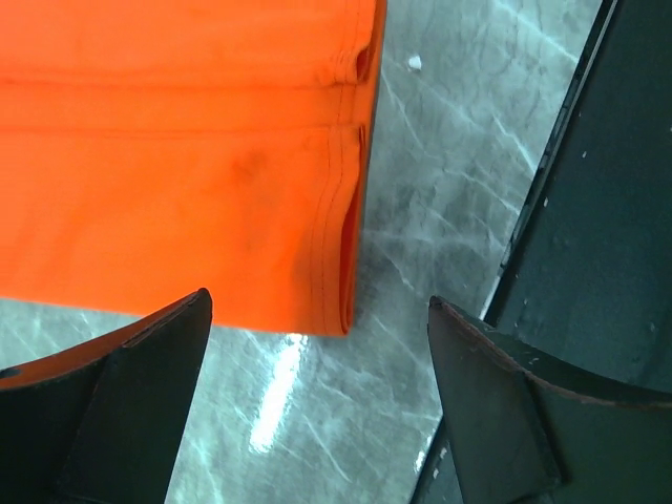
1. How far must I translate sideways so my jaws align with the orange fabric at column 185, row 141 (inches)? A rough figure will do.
3 left
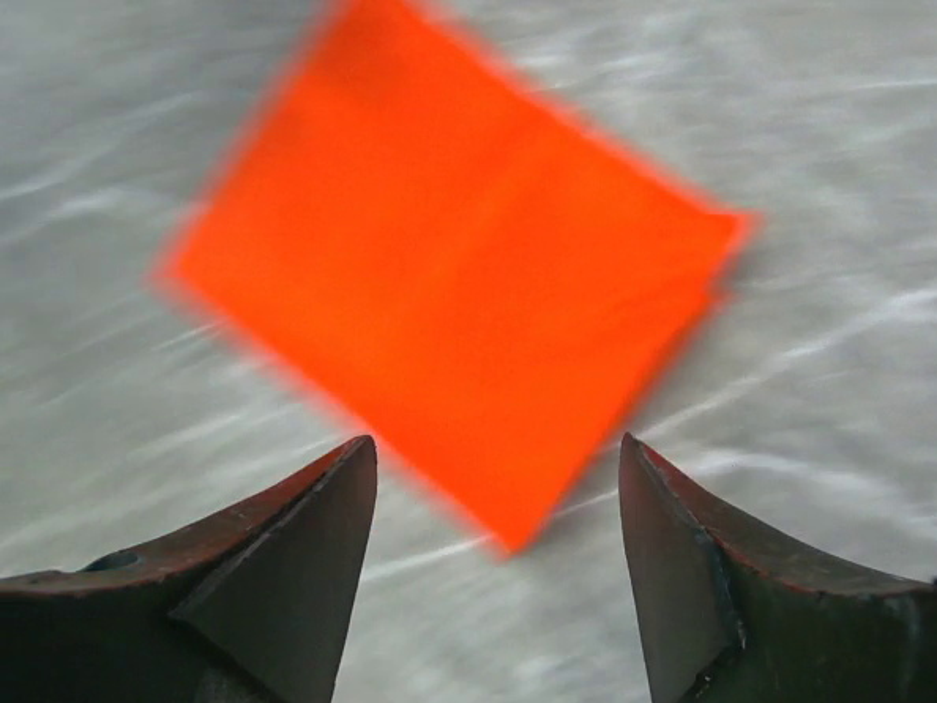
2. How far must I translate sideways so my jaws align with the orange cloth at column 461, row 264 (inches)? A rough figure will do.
1 left
